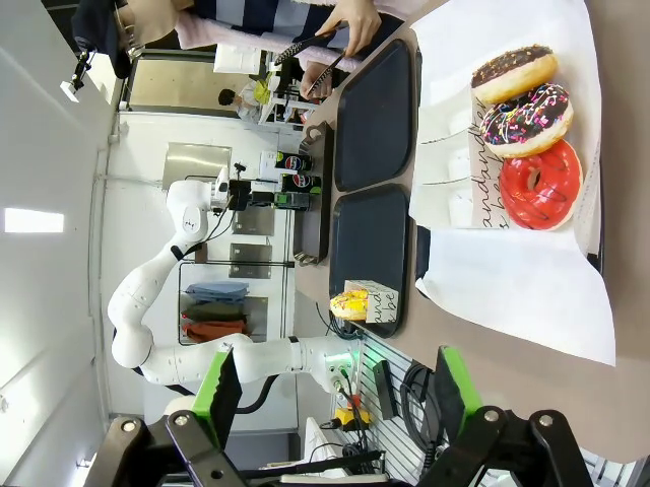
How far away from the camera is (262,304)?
4576 millimetres

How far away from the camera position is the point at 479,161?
34.5 centimetres

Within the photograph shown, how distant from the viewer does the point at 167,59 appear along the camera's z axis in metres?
4.234

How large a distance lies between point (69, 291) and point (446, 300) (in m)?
4.025

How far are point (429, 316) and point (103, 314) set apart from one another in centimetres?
453.5

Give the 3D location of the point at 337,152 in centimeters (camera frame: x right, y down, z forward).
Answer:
(3.0, -24.3, 88.9)

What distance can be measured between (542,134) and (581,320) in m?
0.166

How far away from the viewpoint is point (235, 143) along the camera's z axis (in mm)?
4456

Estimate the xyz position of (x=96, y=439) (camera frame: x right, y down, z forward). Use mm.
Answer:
(-2762, 2285, 3412)

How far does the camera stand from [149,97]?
13.876ft

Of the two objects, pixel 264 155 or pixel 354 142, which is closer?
pixel 354 142

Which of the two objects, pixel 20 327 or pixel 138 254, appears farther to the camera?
pixel 138 254

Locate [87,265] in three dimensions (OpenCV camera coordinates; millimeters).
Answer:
(-2757, 169, 3648)

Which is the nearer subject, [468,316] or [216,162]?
[468,316]

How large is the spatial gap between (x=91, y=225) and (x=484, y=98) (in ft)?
14.777

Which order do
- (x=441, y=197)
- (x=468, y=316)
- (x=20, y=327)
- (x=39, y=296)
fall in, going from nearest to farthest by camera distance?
(x=468, y=316)
(x=441, y=197)
(x=20, y=327)
(x=39, y=296)

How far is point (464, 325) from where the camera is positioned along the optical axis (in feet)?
1.442

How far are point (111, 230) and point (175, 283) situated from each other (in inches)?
42.07

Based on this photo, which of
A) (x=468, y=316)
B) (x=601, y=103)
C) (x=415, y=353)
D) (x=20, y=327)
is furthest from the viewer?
(x=20, y=327)

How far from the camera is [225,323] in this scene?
4394mm

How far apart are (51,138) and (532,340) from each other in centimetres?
391.1

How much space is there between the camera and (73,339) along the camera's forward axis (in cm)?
323.7

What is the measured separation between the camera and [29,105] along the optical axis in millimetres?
2268
